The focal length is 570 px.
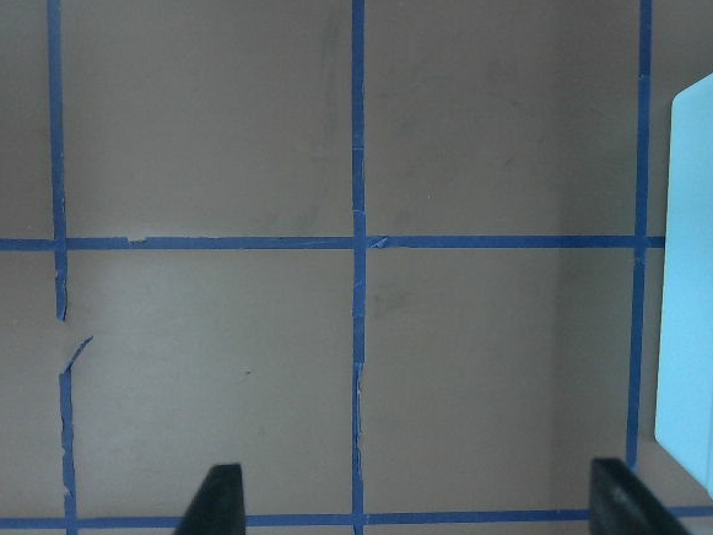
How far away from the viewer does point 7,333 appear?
47.9cm

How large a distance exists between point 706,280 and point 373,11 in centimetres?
32.8

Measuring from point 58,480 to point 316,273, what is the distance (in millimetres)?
283

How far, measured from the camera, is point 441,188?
1.536ft

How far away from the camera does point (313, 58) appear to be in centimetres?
45.9

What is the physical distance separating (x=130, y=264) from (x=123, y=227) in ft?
0.101

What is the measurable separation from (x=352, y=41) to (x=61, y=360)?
0.357 m

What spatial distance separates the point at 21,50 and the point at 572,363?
521 mm

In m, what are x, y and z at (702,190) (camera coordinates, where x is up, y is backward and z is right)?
(0.057, -0.414, 0.258)

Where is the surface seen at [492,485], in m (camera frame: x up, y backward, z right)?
(-0.189, -0.490, 0.118)

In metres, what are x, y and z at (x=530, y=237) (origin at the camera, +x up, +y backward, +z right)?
(0.025, -0.472, 0.146)

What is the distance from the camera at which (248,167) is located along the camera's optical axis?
46.7 cm

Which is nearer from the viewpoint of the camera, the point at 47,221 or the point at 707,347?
the point at 707,347

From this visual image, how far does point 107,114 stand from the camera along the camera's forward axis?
0.463 meters

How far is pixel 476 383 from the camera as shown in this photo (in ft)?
1.583

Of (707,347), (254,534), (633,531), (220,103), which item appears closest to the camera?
(633,531)

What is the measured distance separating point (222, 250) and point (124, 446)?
0.187 meters

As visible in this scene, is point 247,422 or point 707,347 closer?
point 707,347

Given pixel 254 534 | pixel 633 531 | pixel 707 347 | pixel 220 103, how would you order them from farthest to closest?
pixel 254 534 > pixel 220 103 > pixel 707 347 > pixel 633 531

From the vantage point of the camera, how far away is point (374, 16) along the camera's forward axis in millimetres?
455

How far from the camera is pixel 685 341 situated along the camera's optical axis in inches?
17.07

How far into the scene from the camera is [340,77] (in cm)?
46.0

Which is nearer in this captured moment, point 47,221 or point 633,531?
point 633,531
